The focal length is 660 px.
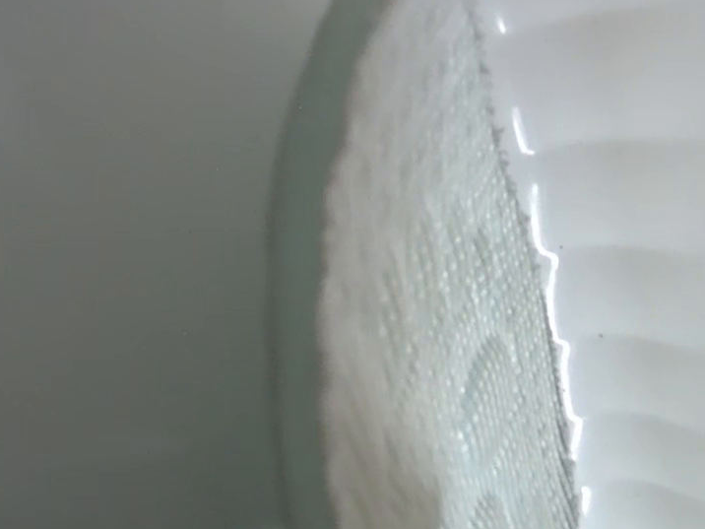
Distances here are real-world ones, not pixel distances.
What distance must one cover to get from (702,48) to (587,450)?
0.10m

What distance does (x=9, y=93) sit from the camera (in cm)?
7.1

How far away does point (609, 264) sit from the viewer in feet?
0.41

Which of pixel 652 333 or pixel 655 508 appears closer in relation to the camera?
pixel 652 333

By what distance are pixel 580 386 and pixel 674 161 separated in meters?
0.06

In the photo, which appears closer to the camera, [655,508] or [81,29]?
[81,29]

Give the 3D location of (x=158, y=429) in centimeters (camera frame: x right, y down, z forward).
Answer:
(-2.4, 2.0, 8.8)

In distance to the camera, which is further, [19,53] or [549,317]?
[549,317]

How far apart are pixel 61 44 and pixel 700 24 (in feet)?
0.27

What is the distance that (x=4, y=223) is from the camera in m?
0.07

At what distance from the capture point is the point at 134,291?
83 mm

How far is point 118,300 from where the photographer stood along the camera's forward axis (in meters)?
0.08

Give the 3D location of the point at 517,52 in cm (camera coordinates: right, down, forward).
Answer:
(2.9, -3.4, 11.1)

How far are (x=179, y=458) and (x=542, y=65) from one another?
0.08 m

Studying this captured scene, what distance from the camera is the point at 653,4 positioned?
9.2cm

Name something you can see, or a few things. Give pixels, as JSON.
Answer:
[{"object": "pale insole", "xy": [442, 351]}]

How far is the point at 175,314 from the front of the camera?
3.43 inches

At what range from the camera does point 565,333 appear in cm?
14.4
